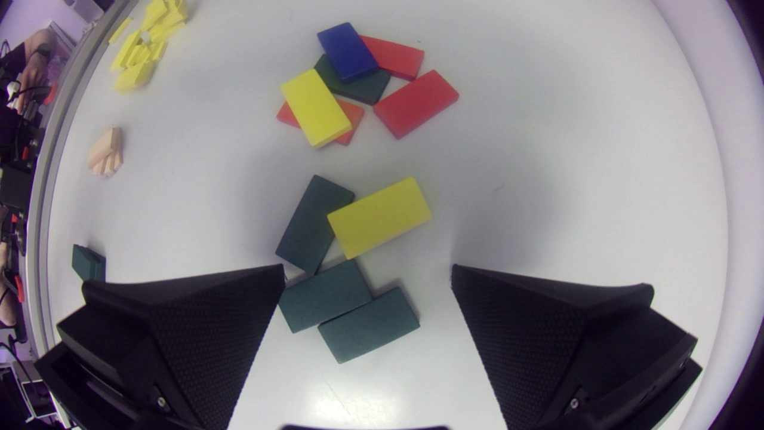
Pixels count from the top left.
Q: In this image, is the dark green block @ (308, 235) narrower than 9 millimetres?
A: No
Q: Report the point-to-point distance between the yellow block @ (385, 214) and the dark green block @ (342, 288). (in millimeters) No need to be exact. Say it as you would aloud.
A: Thirty-seven millimetres
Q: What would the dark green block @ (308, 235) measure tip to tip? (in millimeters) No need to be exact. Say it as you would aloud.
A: Forty-two millimetres
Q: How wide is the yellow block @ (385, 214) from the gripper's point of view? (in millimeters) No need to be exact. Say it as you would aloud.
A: Twenty-one millimetres
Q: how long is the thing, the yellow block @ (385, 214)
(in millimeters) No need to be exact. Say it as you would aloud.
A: Forty-two millimetres
